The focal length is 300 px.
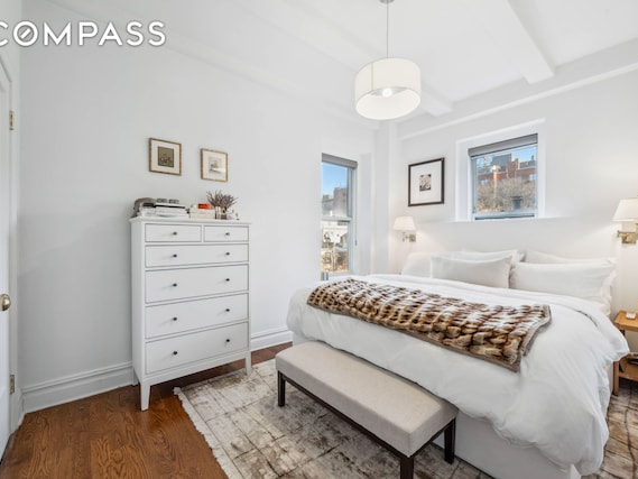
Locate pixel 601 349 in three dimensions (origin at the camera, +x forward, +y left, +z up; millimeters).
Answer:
(1394, -1350, -525)

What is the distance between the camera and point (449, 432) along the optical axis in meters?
1.43

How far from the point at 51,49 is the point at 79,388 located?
2290 mm

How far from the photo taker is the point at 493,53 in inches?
103

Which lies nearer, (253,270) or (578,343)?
(578,343)

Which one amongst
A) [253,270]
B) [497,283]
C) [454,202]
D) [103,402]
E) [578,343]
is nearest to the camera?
[578,343]

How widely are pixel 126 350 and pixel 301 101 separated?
2887mm

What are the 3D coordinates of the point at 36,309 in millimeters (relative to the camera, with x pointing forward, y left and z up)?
(1937, 1825, -450)

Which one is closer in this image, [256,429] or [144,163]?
[256,429]

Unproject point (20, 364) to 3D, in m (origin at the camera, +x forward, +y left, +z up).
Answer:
(1.89, 1.88, -0.78)

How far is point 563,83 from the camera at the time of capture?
2.73m

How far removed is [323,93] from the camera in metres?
3.28

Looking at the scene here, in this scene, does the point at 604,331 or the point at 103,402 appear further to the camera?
the point at 103,402

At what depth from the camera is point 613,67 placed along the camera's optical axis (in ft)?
8.12

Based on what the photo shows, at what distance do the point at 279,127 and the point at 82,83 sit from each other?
162cm

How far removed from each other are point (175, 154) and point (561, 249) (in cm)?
356

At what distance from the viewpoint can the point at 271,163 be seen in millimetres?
3072

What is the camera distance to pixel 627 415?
1.83 m

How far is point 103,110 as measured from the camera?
2.16 m

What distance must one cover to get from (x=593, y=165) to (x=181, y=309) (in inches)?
144

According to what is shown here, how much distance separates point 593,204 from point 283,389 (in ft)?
10.1

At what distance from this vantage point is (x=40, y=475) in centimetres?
142

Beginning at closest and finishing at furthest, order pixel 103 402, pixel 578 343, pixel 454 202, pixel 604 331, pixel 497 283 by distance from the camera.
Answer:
pixel 578 343 < pixel 604 331 < pixel 103 402 < pixel 497 283 < pixel 454 202
